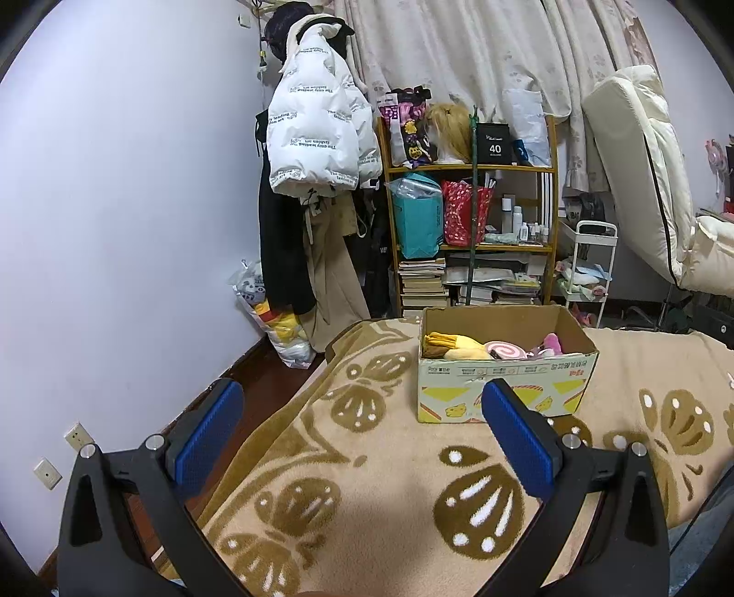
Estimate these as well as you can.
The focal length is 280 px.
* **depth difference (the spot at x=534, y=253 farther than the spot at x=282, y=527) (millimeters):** 796
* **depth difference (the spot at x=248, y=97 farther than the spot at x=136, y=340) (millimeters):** 299
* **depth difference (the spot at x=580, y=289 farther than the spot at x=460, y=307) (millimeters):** 411
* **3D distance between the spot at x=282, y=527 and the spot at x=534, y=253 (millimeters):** 1234
